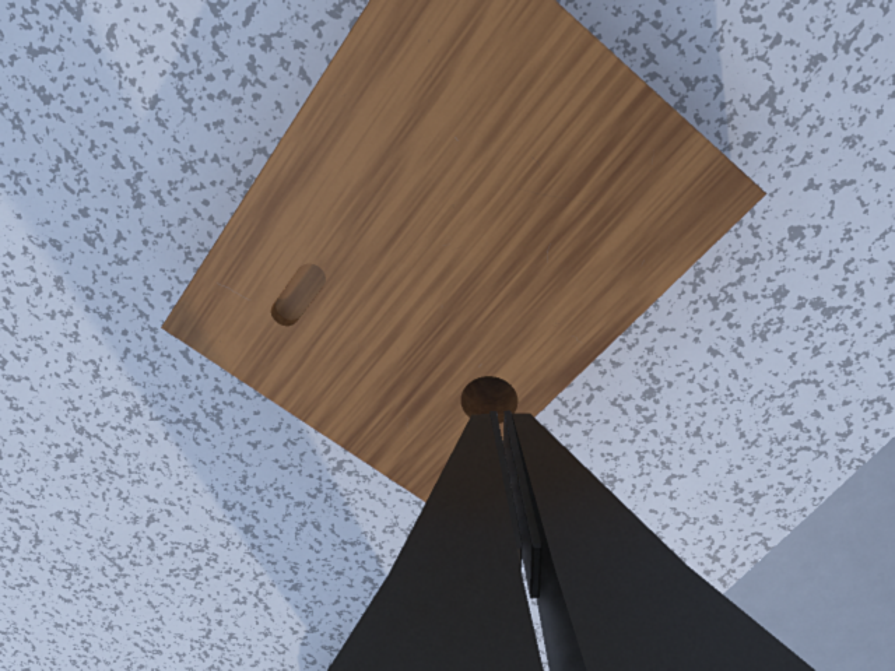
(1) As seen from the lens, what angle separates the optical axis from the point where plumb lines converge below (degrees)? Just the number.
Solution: 26
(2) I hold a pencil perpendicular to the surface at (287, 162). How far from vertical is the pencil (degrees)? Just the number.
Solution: 0
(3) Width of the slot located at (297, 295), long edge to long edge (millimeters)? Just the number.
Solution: 9
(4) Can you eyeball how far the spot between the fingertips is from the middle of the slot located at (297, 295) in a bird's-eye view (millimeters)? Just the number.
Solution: 64
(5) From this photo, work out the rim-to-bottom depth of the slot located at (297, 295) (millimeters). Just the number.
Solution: 5
